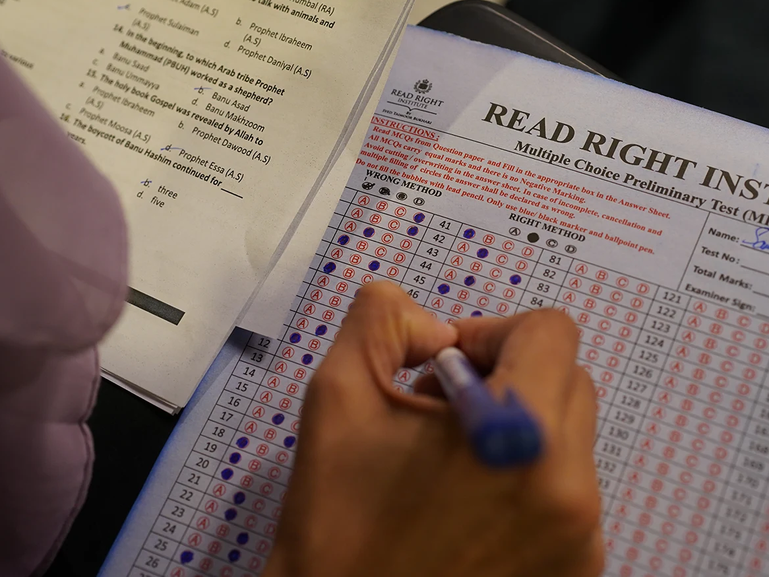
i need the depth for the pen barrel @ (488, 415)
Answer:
34.0 centimetres
